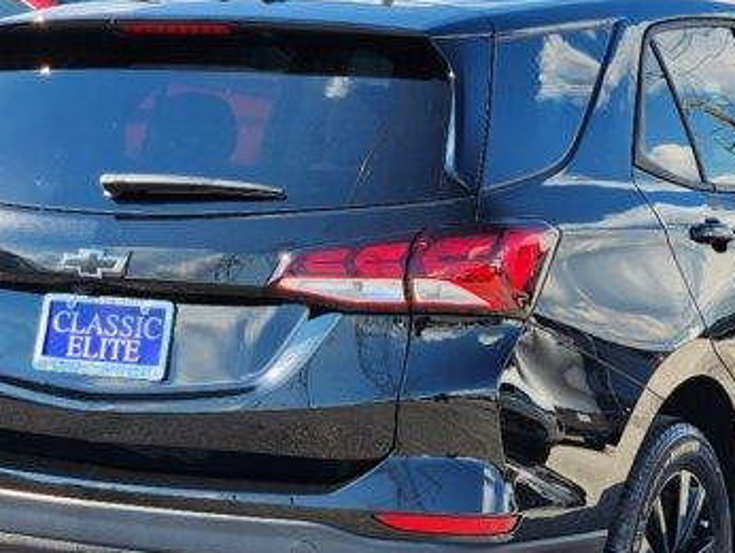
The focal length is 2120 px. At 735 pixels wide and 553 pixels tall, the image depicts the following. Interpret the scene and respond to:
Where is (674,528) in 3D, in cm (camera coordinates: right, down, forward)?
(70, 57, 479)

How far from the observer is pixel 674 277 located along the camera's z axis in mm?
4781

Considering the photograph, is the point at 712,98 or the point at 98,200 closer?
the point at 98,200

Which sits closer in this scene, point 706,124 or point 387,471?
point 387,471

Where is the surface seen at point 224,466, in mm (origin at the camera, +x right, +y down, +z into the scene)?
(-285, 378, 4205)

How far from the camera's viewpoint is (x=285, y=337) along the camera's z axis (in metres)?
4.18

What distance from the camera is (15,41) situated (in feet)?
15.9

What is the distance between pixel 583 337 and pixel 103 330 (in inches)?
38.6

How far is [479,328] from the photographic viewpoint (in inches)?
163

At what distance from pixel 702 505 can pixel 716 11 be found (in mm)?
1421

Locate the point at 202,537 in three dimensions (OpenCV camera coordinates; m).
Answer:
(-0.33, 0.51, 4.18)

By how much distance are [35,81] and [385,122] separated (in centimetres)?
87

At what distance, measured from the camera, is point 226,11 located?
4621mm

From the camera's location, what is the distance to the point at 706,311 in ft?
16.0

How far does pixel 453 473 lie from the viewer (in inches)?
162

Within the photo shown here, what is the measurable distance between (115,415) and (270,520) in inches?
15.3

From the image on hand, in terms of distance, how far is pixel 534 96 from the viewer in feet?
14.9

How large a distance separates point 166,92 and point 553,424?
109cm

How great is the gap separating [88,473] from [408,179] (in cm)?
89

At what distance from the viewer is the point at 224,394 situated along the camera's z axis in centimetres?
418
